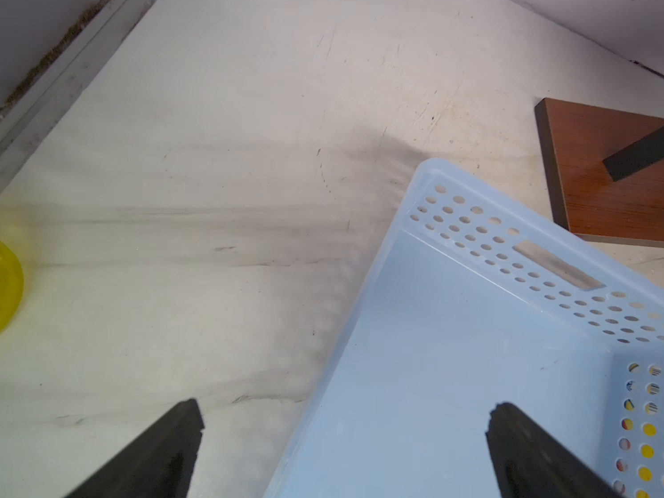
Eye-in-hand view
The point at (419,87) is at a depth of 12.6in.
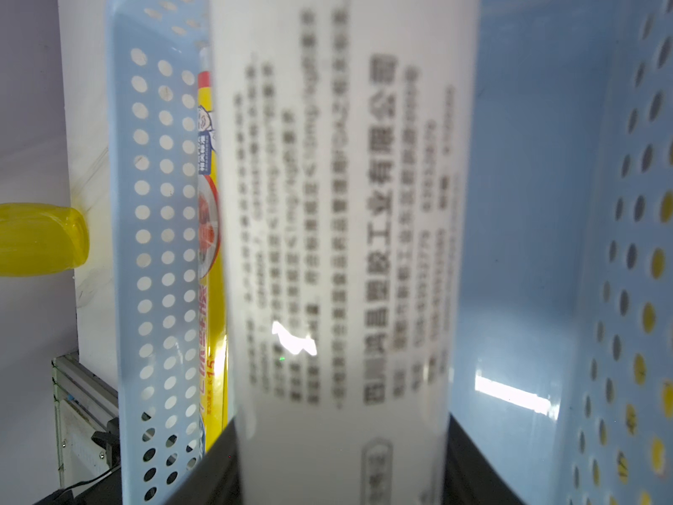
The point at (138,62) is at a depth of 7.3in.
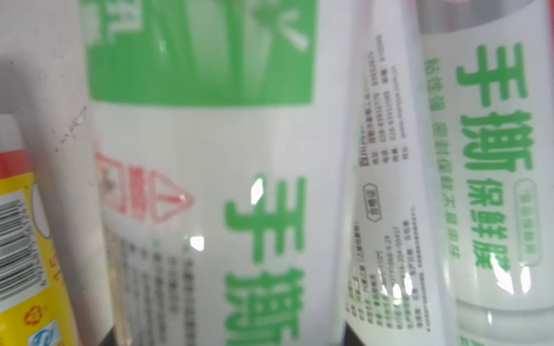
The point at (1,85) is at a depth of 4.7in.
